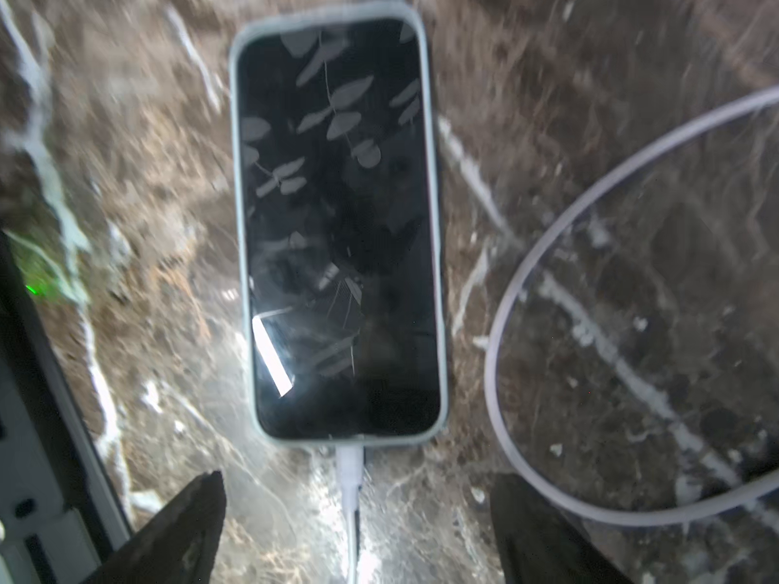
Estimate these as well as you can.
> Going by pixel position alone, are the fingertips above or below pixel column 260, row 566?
Above
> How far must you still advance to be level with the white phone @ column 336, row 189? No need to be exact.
~7cm
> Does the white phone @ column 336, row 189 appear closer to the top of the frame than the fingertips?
Yes
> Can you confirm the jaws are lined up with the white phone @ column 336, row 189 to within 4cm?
No
